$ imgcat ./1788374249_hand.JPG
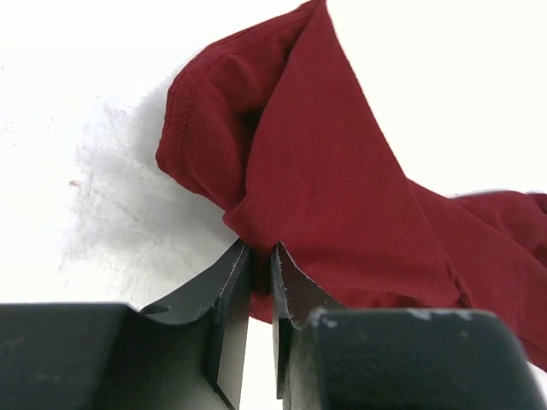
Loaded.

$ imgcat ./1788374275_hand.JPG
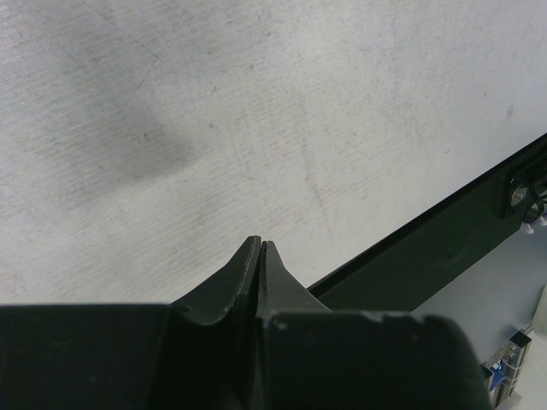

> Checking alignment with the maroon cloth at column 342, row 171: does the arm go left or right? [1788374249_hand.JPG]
right
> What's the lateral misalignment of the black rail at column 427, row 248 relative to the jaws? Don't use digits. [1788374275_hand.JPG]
seven inches right
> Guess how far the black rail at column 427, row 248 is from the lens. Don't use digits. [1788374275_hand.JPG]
fifteen inches
